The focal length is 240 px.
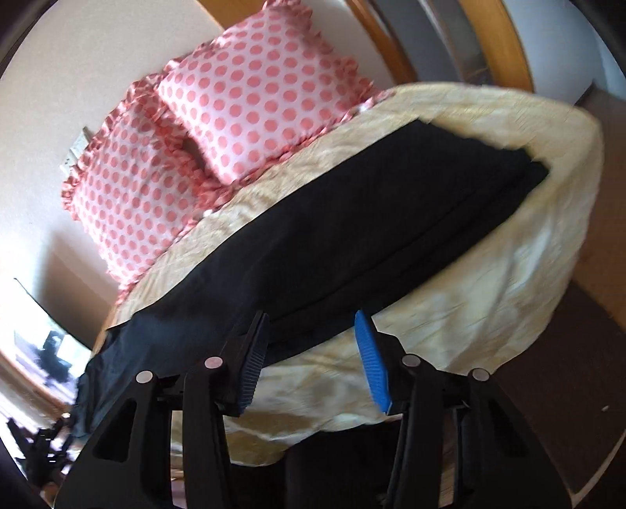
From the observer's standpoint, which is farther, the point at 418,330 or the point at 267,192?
the point at 267,192

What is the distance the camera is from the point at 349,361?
0.401 ft

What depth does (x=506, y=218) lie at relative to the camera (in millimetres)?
113

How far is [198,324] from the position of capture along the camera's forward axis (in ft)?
0.674

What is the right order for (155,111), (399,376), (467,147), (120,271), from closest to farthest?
1. (399,376)
2. (467,147)
3. (155,111)
4. (120,271)

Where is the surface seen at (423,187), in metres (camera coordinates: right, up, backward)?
(0.084, 0.051, -0.164)

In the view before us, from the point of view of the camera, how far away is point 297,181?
0.329 m

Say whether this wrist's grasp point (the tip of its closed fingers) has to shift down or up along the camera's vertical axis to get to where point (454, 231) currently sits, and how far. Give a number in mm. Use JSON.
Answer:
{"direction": "up", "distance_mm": 50}

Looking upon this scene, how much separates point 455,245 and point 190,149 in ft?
2.185

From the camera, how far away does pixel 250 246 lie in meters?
0.234

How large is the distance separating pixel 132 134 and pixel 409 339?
0.715m

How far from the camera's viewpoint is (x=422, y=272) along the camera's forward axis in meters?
0.127

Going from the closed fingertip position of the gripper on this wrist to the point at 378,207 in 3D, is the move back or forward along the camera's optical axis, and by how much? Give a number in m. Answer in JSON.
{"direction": "forward", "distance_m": 0.047}

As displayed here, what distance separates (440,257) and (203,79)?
1.867ft

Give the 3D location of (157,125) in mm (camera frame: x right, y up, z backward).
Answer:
(-410, 341, -472)

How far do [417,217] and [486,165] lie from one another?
0.078 meters

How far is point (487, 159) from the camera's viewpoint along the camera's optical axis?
0.471ft

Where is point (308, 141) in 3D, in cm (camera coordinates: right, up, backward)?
(-1.0, 23.8, -47.1)

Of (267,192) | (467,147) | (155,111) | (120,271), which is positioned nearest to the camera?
(467,147)

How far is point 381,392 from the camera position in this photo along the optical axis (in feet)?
0.216

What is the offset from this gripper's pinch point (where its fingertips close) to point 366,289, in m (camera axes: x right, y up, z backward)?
(0.030, 0.016, -0.007)

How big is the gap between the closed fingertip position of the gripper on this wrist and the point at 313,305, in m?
0.016

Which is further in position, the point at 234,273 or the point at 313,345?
the point at 234,273

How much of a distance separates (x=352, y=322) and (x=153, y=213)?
59.1cm

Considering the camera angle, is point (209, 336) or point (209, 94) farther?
point (209, 94)

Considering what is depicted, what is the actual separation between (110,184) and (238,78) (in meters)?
0.445

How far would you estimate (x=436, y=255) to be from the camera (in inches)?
5.02
